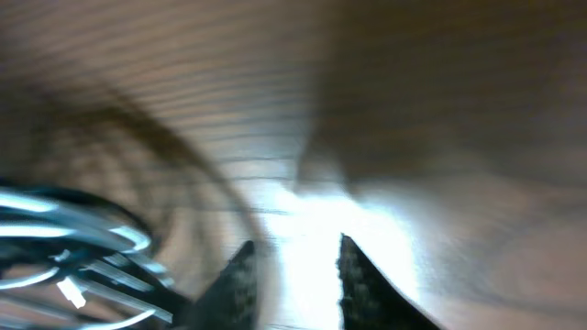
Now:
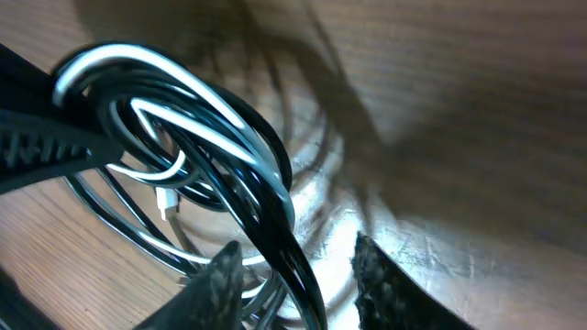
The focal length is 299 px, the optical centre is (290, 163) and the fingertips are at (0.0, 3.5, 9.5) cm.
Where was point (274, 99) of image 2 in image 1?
[114, 163]
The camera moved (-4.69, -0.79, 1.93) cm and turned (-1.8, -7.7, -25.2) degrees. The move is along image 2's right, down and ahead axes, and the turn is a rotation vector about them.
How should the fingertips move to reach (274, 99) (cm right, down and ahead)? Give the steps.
In image 1: (114, 163)
Lens distortion: small
Without the rotation = (114, 163) rotated by (1.8, 7.7, 25.2) degrees = (180, 92)
Shift in x = 180 - 274 = -94 px
Pixels from centre = 180 - 290 = -110 px
Depth = (focal length · move right - pixels from centre · move ahead) / shift = (299 · (-4.69) - (-110) · 1.93) / (-94) = (-1402.31 - (-212.3)) / (-94) = -1190.01 / (-94) = 12.7 cm
Right of the camera = (x - centre x) · depth / focal length = (274 - 290) · 12.7 / 299 = -0.7 cm
Down from the camera = (y - centre y) · depth / focal length = (99 - 163) · 12.7 / 299 = -2.7 cm
From the fingertips = (right, down, depth) - fingertips = (-0.7, -2.7, 12.7) - (0.0, 3.5, 9.5) = (-0.7, -6.2, 3.2) cm
Between the fingers? no
